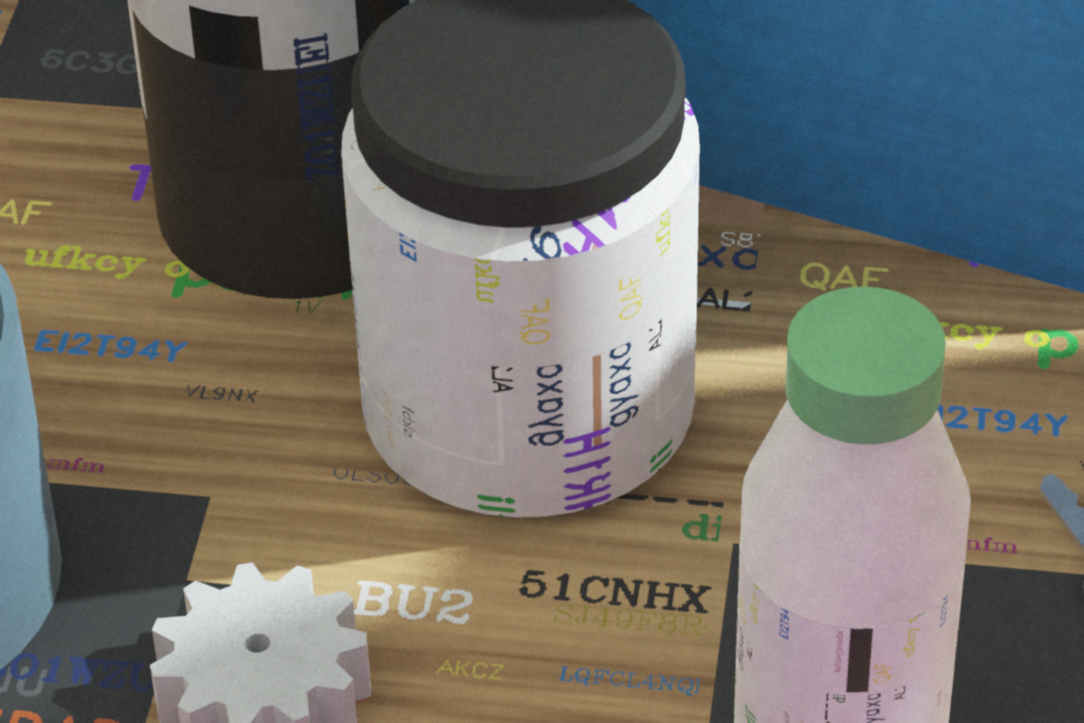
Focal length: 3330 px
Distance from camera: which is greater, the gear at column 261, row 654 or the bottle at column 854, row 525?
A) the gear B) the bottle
A) the gear
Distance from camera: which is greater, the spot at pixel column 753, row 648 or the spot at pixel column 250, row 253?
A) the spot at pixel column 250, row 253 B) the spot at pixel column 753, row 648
A) the spot at pixel column 250, row 253
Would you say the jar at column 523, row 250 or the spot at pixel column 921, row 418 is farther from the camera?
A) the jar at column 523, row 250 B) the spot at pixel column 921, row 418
A) the jar at column 523, row 250
